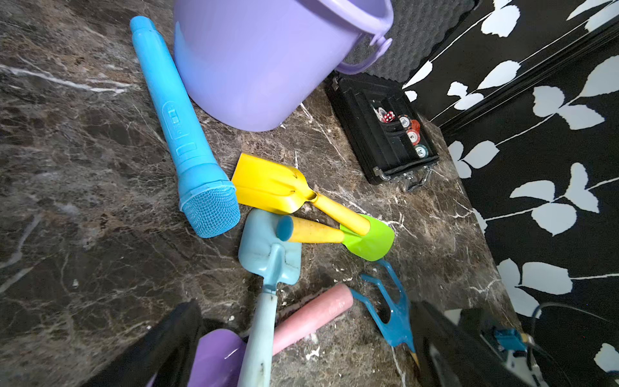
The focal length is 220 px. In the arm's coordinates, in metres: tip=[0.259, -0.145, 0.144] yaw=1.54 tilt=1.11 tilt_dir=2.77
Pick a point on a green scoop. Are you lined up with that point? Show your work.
Green scoop: at (368, 239)
Spot straight below the gripper: (219, 318)
Error right in the picture ≈ 0.191 m
Error up in the picture ≈ 0.096 m
Picture right, in the arm's axes = (cos(yaw), sin(yaw)) = (cos(1.54), sin(1.54)) = (0.031, 1.000)
Picture up, in the arm's axes = (-sin(yaw), cos(yaw)) = (-1.000, 0.031)
Move = error right · picture right + error up · picture up = 0.191 · (0.031, 1.000) + 0.096 · (-1.000, 0.031) = (-0.090, 0.194) m
Goal = tip + move = (0.259, -0.145) + (-0.090, 0.194) = (0.169, 0.049) m
Distance to move = √((-0.090)² + 0.194²) = 0.214 m
Lined up (within 0.02 m)? 0.214 ≥ 0.02, so no
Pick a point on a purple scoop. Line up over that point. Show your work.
Purple scoop: at (217, 359)
Spot straight below the gripper: (219, 318)
Error right in the picture ≈ 0.002 m
Error up in the picture ≈ -0.027 m
Picture right, in the arm's axes = (cos(yaw), sin(yaw)) = (cos(1.54), sin(1.54)) = (0.031, 1.000)
Picture up, in the arm's axes = (-sin(yaw), cos(yaw)) = (-1.000, 0.031)
Move = error right · picture right + error up · picture up = 0.002 · (0.031, 1.000) + (-0.027) · (-1.000, 0.031) = (0.027, 0.001) m
Goal = tip + move = (0.259, -0.145) + (0.027, 0.001) = (0.286, -0.144) m
Distance to move = √(0.027² + 0.001²) = 0.027 m
Lined up to begin with (within 0.02 m)? 0.027 ≥ 0.02, so no
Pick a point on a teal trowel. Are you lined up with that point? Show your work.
Teal trowel: at (268, 251)
Spot straight below the gripper: (219, 318)
Error right in the picture ≈ 0.028 m
Error up in the picture ≈ 0.052 m
Picture right, in the arm's axes = (cos(yaw), sin(yaw)) = (cos(1.54), sin(1.54)) = (0.031, 1.000)
Picture up, in the arm's axes = (-sin(yaw), cos(yaw)) = (-1.000, 0.031)
Move = error right · picture right + error up · picture up = 0.028 · (0.031, 1.000) + 0.052 · (-1.000, 0.031) = (-0.051, 0.030) m
Goal = tip + move = (0.259, -0.145) + (-0.051, 0.030) = (0.208, -0.115) m
Distance to move = √((-0.051)² + 0.030²) = 0.059 m
Lined up (within 0.02 m)? 0.059 ≥ 0.02, so no
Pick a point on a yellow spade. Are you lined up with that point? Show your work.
Yellow spade: at (268, 182)
Spot straight below the gripper: (219, 318)
Error right in the picture ≈ 0.024 m
Error up in the picture ≈ 0.127 m
Picture right, in the arm's axes = (cos(yaw), sin(yaw)) = (cos(1.54), sin(1.54)) = (0.031, 1.000)
Picture up, in the arm's axes = (-sin(yaw), cos(yaw)) = (-1.000, 0.031)
Move = error right · picture right + error up · picture up = 0.024 · (0.031, 1.000) + 0.127 · (-1.000, 0.031) = (-0.126, 0.028) m
Goal = tip + move = (0.259, -0.145) + (-0.126, 0.028) = (0.133, -0.117) m
Distance to move = √((-0.126)² + 0.028²) = 0.129 m
Lined up (within 0.02 m)? 0.129 ≥ 0.02, so no
